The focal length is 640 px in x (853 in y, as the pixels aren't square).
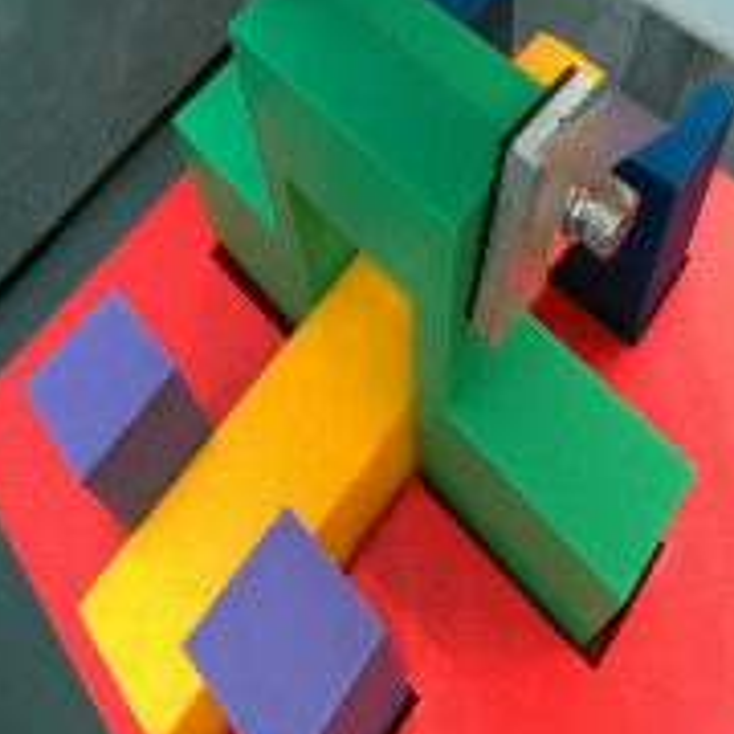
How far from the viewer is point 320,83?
129 millimetres

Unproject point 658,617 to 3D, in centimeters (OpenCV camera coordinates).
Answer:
(7.6, 4.9, 17.2)

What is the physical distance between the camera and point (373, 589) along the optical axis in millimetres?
185

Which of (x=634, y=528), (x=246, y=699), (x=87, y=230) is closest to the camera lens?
(x=246, y=699)

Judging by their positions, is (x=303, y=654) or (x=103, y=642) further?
(x=103, y=642)

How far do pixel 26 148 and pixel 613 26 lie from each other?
306mm

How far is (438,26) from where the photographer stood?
5.25 inches

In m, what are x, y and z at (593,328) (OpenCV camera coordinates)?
(0.072, -0.009, 0.205)

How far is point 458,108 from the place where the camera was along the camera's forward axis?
0.125 meters

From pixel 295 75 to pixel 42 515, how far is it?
14.4 centimetres

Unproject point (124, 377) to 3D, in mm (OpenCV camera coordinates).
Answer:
(-60, 2, 156)

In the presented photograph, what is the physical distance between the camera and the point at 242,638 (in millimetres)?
127

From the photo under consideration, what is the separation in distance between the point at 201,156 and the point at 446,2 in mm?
85

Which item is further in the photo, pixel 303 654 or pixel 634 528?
pixel 634 528

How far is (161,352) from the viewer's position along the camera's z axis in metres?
0.158

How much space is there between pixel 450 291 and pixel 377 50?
0.135 ft

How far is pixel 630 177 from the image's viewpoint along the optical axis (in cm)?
16.3

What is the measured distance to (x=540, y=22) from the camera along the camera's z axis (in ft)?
1.105

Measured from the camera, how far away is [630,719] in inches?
6.47

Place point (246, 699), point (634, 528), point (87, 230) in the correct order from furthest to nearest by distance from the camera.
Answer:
point (87, 230) > point (634, 528) > point (246, 699)

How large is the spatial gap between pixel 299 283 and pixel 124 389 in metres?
0.062

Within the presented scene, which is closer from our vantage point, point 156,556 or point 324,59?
point 324,59

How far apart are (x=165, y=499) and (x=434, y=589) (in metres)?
0.077
